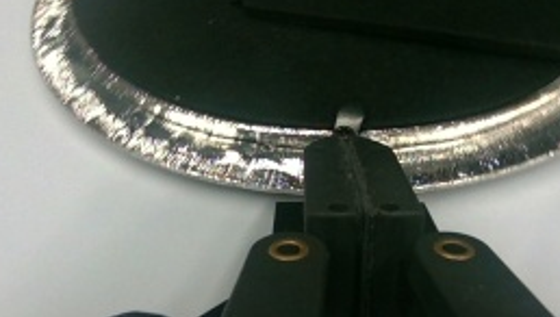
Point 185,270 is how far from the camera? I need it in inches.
From where the picture was taken, point 185,270 is about 4.2 in away.
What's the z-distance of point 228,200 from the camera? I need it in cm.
Point 228,200 sits 10.4 cm from the camera.
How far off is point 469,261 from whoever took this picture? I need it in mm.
Point 469,261 sits 67 mm from the camera.
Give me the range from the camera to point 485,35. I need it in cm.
The distance between the lens and point 485,35 is 11.5 cm.
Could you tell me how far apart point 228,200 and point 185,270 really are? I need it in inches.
The real-world distance between point 228,200 and point 185,270 is approximately 0.7 in.
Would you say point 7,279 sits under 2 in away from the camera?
No
